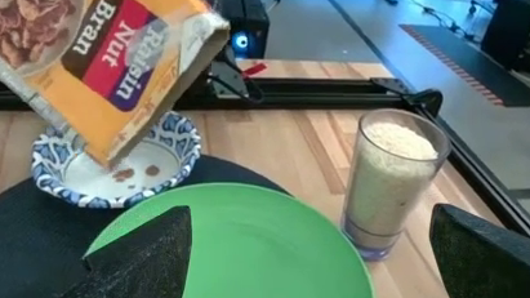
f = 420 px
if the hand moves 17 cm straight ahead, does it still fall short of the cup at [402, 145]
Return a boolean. true
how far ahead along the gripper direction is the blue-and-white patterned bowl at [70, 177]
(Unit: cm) approximately 33.6 cm
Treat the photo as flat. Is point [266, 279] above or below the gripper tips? below
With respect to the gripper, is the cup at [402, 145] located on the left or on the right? right
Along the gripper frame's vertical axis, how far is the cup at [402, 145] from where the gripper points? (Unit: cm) 7.2 cm down
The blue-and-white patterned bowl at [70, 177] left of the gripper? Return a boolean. true
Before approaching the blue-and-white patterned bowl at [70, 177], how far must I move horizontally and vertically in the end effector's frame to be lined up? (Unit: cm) 25.5 cm to the left / 13.1 cm down
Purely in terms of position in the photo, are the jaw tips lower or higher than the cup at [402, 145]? lower
